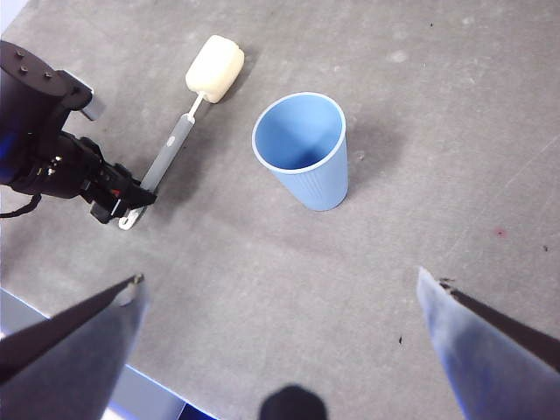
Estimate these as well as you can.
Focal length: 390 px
fingertips to the brush ... 41 cm
end effector advance needed to reach the cup ... 29 cm
